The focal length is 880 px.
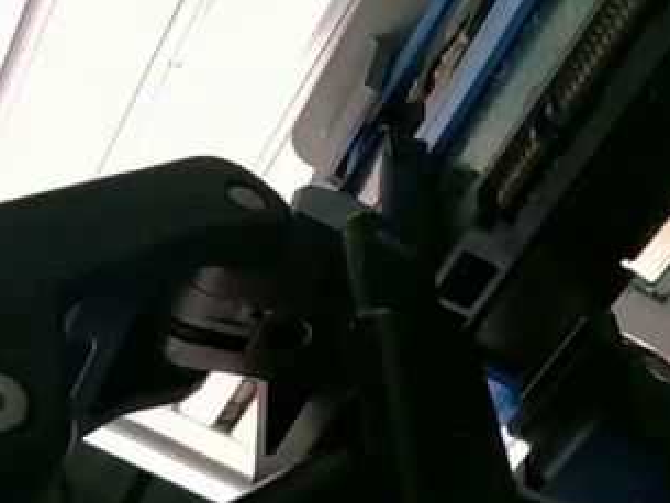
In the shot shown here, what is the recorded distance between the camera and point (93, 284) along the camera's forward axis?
0.089 metres

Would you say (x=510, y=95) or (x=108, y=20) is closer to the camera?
(x=510, y=95)

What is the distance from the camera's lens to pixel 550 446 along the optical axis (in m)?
0.119

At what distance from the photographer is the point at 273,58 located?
0.896 feet

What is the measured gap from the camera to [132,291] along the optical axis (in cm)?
9.5

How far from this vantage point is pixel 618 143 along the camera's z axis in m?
0.104

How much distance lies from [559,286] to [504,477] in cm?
4.1

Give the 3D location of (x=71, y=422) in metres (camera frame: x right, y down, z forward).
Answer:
(-0.022, 0.014, 0.073)

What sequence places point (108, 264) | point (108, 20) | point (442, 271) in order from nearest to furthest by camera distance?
1. point (108, 264)
2. point (442, 271)
3. point (108, 20)

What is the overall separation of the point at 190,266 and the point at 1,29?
0.213 metres

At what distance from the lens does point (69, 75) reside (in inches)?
11.24

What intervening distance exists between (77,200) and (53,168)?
0.218 m

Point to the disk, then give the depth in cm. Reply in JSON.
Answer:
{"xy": [589, 77], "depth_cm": 10.5}

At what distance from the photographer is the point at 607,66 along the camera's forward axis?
0.104m

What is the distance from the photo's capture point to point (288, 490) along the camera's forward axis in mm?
78

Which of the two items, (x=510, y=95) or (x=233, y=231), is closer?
(x=233, y=231)

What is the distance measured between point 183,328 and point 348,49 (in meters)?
0.169

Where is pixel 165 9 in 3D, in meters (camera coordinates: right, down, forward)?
(-0.050, -0.073, 0.270)
